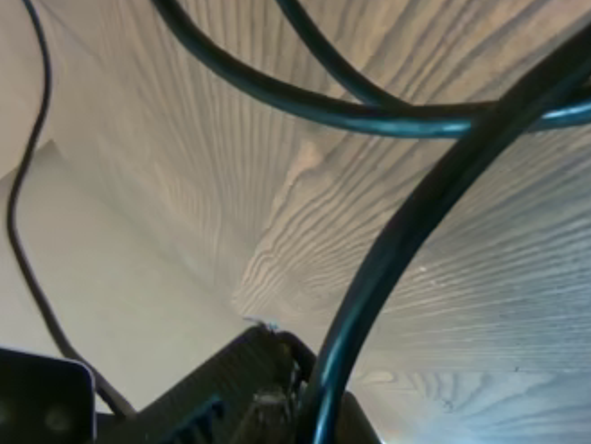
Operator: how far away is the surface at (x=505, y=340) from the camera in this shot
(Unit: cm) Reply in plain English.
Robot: In this image, the depth of the surface at (x=505, y=340) is roughly 28.6 cm.
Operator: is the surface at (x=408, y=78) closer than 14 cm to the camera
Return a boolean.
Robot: false
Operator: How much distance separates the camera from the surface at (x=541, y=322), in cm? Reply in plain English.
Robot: The z-distance from the camera to the surface at (x=541, y=322) is 24.6 cm.
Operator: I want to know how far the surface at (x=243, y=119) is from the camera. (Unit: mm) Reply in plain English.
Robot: From the lens, the surface at (x=243, y=119) is about 302 mm away.
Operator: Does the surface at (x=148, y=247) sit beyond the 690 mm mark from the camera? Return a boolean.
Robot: true
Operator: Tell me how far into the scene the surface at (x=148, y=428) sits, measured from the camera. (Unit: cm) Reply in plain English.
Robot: In camera coordinates, the surface at (x=148, y=428) has a depth of 12.6 cm.
